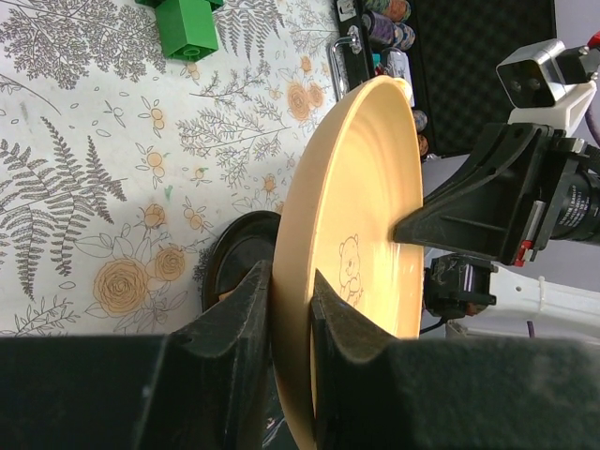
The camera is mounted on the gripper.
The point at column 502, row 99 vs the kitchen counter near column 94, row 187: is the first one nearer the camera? nope
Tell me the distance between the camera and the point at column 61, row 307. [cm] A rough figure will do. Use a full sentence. In camera coordinates, the point at column 61, row 307 has a depth of 23 cm.
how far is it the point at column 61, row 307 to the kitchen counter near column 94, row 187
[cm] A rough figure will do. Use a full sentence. The direct distance between the point at column 61, row 307 and the kitchen counter near column 94, row 187 works out to 8 cm.
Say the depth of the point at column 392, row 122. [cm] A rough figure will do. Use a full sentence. The estimated depth of the point at column 392, row 122 from the camera is 21 cm.
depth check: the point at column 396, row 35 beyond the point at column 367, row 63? yep
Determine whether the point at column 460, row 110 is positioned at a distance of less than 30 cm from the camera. nope
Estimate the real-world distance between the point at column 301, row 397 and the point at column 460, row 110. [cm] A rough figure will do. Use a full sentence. distance from the point at column 301, row 397 to the point at column 460, row 110 is roughly 67 cm
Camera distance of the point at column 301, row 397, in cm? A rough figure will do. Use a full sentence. Measured from the camera, the point at column 301, row 397 is 11 cm away.
